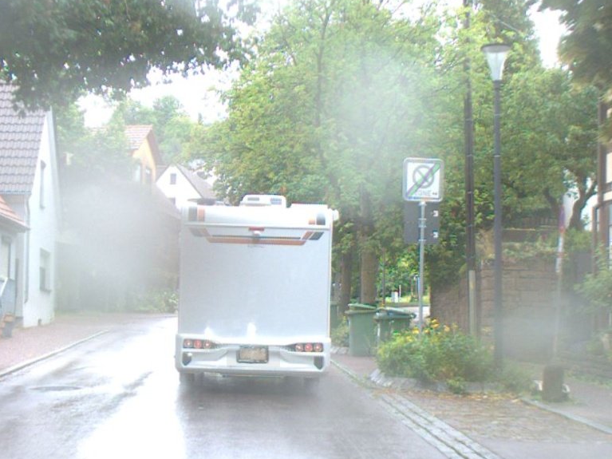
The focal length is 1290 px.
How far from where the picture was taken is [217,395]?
1797 centimetres

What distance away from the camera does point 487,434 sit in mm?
14073

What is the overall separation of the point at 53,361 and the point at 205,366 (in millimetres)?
8299

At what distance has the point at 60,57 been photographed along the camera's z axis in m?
16.3

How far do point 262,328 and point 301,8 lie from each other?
41.3 feet

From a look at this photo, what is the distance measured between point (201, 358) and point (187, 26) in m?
4.82

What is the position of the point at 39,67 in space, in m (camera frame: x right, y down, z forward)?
(-3.73, -2.15, 18.00)

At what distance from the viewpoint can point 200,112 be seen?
31.7m

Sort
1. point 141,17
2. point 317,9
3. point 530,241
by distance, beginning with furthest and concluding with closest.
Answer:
point 530,241 > point 317,9 > point 141,17

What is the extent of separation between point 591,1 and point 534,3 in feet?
3.22

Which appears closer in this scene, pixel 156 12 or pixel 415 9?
pixel 156 12

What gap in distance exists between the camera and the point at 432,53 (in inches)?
1232

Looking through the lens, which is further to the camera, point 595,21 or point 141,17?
point 141,17

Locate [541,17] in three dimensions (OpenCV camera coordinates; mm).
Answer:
(1953, -1672, 10849)

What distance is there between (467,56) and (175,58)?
1532 centimetres

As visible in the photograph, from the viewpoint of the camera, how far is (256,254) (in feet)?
59.6

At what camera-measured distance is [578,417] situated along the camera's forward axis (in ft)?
51.7

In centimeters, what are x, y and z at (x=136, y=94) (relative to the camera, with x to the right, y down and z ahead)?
(-248, -187, 1885)

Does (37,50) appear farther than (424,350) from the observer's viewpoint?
No

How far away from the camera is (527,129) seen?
97.8 ft

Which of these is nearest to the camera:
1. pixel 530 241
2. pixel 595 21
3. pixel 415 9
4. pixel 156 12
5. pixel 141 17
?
pixel 595 21

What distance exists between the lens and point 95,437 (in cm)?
1257

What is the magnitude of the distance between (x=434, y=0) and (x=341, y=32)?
2427 mm
